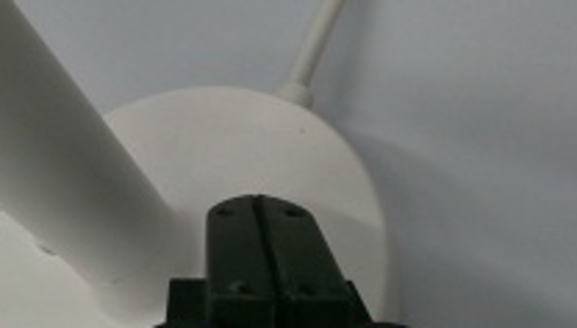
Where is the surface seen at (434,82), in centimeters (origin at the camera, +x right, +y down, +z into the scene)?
(3.9, -2.2, 17.4)

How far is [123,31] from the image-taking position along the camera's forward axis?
218 mm

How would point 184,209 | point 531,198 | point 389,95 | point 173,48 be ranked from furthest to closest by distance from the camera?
point 173,48 > point 389,95 > point 531,198 > point 184,209

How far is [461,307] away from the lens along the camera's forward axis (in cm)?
13.9

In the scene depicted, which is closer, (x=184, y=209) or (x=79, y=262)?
(x=79, y=262)

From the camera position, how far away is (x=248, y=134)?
142 millimetres

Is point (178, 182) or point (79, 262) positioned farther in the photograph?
point (178, 182)

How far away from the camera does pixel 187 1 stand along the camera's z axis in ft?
0.716

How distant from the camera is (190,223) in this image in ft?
0.393

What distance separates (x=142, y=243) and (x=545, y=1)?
0.137 m

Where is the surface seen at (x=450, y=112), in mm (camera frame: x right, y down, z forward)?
(42, -13, 168)

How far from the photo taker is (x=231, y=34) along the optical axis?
20.3 centimetres

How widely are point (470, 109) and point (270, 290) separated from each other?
10.7 cm

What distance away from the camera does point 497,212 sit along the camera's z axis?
150 millimetres

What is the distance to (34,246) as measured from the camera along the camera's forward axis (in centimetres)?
13.7

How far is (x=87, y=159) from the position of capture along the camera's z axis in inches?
3.47

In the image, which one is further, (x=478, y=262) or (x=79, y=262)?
(x=478, y=262)

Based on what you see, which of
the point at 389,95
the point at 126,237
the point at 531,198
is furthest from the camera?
the point at 389,95

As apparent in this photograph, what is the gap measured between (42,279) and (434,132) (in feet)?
0.346

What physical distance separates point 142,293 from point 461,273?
0.077m

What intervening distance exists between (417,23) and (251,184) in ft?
0.273

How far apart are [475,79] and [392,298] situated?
0.252 ft

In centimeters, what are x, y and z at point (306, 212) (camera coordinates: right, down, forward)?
(0.3, 0.9, 10.8)
